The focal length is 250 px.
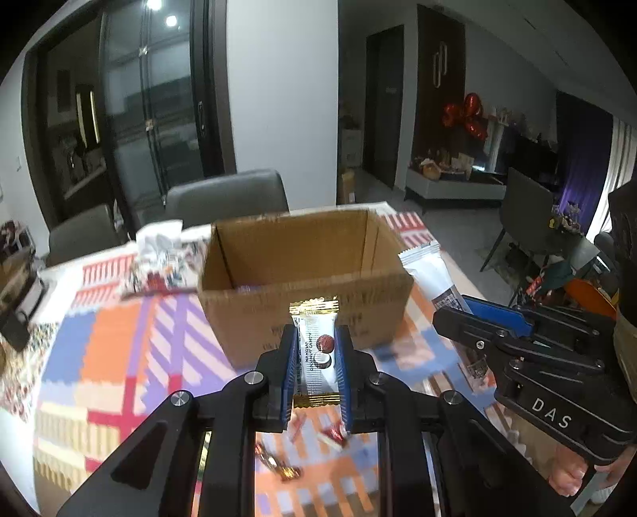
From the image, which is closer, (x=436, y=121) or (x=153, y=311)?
(x=153, y=311)

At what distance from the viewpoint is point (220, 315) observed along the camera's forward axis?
23.0cm

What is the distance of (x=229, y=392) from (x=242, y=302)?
0.161m

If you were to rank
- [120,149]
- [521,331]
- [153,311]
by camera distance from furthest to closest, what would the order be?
[120,149] > [153,311] > [521,331]

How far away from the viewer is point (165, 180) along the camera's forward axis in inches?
49.24

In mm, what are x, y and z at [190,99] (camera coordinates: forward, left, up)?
(990, 699, 957)

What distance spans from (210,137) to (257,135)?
286mm

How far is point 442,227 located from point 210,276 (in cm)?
226.1

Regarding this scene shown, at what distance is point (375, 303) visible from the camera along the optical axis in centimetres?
26.4

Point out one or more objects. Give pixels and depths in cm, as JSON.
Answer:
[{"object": "small candy packet", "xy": [317, 350], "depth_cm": 11.2}]

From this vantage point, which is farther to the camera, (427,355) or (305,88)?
(305,88)

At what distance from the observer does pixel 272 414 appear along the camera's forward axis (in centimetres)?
6.6

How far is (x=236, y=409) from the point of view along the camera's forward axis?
0.062 meters

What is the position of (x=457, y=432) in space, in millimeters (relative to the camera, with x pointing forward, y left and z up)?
(49, -40, -46)

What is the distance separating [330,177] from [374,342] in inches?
51.03

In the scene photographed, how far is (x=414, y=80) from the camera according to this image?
1742 millimetres

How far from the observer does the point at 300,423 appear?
0.253 m

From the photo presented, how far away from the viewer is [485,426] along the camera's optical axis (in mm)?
49
